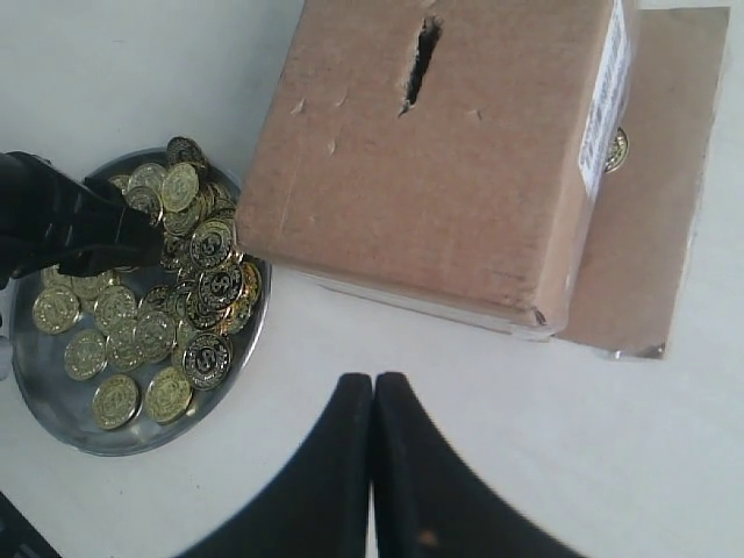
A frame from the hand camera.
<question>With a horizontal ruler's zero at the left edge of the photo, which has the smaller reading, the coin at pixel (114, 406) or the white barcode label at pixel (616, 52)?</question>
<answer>The coin</answer>
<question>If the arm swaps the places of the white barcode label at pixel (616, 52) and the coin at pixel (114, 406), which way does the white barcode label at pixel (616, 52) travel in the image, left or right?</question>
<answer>Left</answer>
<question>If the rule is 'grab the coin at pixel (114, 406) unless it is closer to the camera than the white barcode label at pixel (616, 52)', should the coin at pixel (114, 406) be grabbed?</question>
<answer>Yes</answer>
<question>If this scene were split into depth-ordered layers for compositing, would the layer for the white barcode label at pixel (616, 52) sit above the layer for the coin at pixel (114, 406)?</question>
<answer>Yes</answer>
